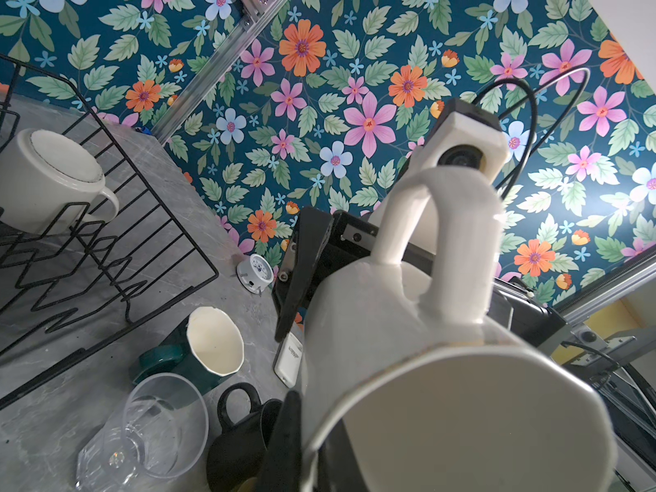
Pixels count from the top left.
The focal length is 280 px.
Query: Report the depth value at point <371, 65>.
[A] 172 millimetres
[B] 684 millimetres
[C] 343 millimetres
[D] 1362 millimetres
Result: [B]
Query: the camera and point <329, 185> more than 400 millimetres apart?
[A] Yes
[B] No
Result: [A]
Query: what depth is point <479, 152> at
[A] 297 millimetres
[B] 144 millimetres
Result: [B]
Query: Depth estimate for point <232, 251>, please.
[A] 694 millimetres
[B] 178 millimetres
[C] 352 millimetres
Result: [A]
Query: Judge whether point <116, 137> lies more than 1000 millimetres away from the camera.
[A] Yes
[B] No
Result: [B]
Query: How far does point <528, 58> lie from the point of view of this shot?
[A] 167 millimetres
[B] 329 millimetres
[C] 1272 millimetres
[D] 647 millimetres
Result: [D]
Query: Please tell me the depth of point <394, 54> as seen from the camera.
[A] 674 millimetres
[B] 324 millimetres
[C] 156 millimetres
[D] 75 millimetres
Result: [A]
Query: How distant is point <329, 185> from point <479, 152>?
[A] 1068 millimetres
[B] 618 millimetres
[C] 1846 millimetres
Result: [B]
